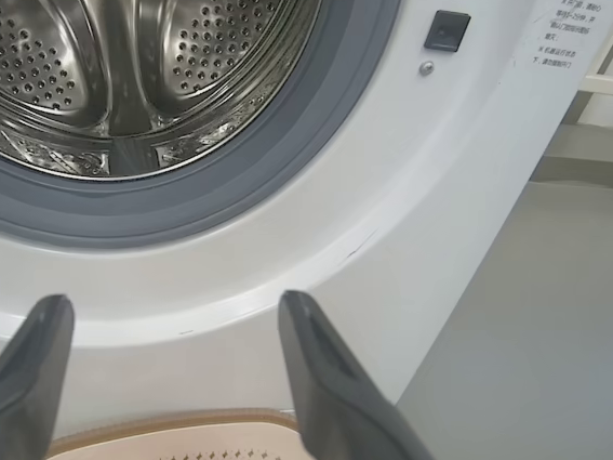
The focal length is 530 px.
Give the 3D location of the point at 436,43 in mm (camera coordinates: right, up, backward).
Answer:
(72, 107, -327)

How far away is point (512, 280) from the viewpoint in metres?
1.004

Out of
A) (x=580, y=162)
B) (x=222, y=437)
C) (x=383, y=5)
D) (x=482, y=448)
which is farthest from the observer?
(x=580, y=162)

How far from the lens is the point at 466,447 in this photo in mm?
671

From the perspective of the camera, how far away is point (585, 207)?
1272mm

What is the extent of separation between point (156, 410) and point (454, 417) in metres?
0.422

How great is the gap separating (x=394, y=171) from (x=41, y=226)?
0.754 ft

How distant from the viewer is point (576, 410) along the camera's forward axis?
30.92 inches

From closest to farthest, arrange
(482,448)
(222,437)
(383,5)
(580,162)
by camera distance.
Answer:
(383,5) → (222,437) → (482,448) → (580,162)

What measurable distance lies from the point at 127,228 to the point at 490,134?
231mm

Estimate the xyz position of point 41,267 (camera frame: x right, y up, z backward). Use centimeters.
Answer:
(-17.4, -2.6, -32.6)

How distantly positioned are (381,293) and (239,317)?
0.104 m

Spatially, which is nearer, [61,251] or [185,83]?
[61,251]

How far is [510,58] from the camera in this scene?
0.330m

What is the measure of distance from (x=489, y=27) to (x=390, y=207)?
0.388ft

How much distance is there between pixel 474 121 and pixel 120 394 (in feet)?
1.016

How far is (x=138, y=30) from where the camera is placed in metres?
0.522

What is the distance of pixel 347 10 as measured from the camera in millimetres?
301

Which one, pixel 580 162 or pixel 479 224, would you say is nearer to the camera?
pixel 479 224

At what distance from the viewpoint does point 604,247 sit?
1.175 m

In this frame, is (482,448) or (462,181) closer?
(462,181)

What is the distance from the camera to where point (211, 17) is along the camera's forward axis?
0.528 meters

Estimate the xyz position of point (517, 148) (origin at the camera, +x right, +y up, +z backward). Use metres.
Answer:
(0.127, 0.051, -0.367)
